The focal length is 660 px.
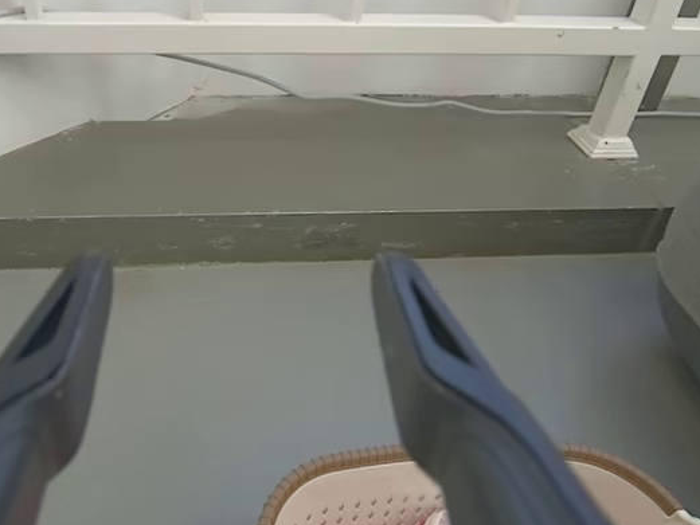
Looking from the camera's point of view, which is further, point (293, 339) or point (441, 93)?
point (441, 93)

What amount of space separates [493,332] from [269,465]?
31.6 cm

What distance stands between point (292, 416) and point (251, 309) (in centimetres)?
15.5

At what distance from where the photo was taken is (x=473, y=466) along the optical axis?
0.251ft

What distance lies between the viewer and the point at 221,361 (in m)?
0.69

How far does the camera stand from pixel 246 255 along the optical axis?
816 millimetres

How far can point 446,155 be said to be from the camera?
957 millimetres

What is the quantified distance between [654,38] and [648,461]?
1.785 feet

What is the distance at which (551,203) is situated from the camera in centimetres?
89.2

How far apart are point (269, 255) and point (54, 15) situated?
397 millimetres

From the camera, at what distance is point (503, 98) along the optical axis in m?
1.13

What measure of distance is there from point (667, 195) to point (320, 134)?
46.3 cm

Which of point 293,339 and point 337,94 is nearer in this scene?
point 293,339

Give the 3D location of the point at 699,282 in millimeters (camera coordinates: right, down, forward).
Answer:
(322, 18, 686)

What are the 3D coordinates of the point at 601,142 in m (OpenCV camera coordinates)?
(0.349, -0.172, 1.009)

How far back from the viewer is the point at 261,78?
1017mm

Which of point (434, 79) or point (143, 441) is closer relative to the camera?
point (143, 441)

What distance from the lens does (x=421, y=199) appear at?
0.86m

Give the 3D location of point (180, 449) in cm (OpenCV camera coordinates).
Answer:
(-15.8, 17.5, 60.3)

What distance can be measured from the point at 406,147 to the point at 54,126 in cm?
50.4

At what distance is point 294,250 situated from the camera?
82.8cm
